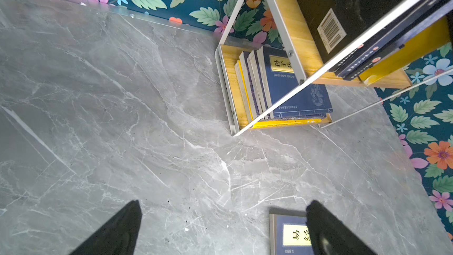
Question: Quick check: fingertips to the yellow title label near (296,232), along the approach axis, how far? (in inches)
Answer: 5.4

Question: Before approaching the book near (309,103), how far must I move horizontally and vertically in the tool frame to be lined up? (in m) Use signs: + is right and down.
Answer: 0.184, 0.068

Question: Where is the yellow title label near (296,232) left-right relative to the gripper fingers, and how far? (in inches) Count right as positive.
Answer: 5.4

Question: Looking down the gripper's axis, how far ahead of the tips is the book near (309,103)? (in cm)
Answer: 27.7

